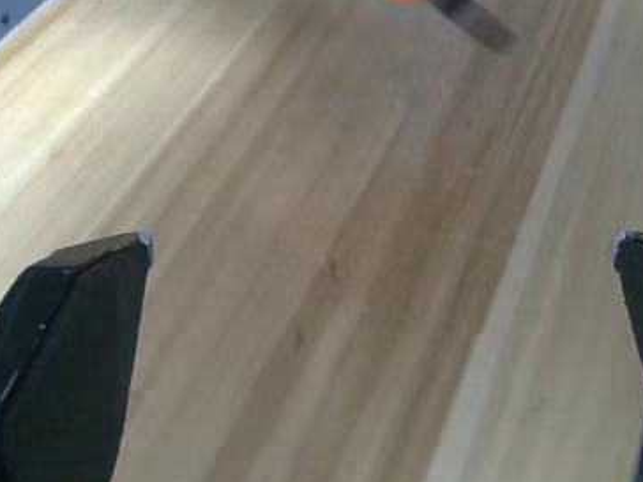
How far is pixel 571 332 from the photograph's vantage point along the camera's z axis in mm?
221

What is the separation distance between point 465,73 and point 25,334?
24.2cm

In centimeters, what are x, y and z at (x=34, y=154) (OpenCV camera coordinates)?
(-10.6, -3.2, 25.8)

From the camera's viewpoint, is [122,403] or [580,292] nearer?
[122,403]

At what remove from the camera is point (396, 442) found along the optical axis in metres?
0.205

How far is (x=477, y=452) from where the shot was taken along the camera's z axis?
0.203 meters

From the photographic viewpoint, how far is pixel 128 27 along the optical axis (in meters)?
0.296

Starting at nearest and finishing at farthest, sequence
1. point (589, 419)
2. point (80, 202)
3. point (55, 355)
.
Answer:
point (55, 355) → point (589, 419) → point (80, 202)

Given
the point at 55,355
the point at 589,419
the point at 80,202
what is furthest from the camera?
the point at 80,202

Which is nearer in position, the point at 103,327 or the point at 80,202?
the point at 103,327

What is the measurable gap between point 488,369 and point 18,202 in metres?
0.170

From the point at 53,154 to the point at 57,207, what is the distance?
25 millimetres

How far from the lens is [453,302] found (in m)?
0.228

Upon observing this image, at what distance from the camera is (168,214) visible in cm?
24.5

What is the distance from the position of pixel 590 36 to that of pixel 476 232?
0.118 metres

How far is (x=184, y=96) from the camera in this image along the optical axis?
275 millimetres

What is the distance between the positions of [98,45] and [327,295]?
0.151 metres

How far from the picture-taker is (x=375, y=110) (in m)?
0.271

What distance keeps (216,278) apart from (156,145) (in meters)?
0.063

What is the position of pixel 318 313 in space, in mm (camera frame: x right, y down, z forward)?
(-1, 23, 226)

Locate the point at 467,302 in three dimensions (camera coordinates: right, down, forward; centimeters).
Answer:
(4.7, 2.0, 22.8)

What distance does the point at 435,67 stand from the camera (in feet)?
0.930

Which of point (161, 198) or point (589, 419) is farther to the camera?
point (161, 198)
